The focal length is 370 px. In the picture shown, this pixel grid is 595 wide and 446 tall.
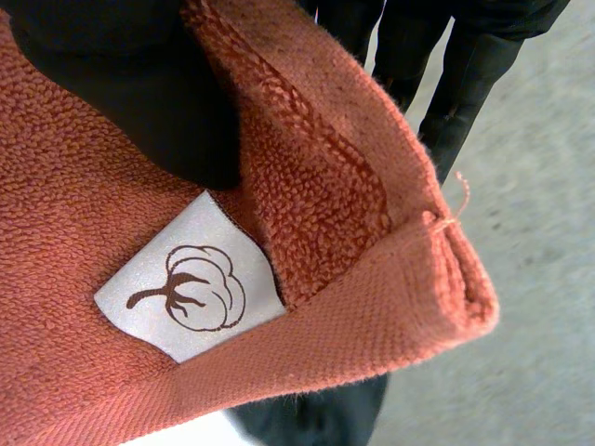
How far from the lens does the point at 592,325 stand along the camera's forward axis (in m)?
0.565

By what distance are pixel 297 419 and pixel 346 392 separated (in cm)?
3.8

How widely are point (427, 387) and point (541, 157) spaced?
18.61 inches

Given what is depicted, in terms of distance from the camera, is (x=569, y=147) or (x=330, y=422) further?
(x=569, y=147)

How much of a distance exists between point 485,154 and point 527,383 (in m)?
0.417

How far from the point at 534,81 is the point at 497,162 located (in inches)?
4.47

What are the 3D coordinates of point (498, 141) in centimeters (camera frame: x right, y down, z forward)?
(29.3, -11.2, 52.2)

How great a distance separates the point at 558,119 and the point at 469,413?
0.554 meters

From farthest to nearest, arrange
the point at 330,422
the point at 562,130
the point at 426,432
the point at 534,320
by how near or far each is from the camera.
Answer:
the point at 426,432 > the point at 534,320 > the point at 562,130 > the point at 330,422

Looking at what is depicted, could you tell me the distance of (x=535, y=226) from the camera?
0.544 m

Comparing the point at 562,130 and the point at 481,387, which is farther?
the point at 481,387

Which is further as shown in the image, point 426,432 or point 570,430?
point 426,432

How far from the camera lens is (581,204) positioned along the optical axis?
514 mm

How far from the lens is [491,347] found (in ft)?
2.091

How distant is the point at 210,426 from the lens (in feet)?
0.735

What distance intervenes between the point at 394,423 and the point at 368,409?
0.637m

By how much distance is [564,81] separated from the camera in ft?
1.545

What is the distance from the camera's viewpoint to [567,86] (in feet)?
1.549

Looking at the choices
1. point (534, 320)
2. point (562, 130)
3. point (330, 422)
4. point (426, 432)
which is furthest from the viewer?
point (426, 432)

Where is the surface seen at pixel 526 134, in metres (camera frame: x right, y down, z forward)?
(0.324, -0.120, 0.507)

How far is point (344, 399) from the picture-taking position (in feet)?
0.742

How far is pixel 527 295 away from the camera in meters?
0.583

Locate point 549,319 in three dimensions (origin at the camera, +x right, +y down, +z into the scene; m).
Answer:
(0.412, 0.160, 0.585)
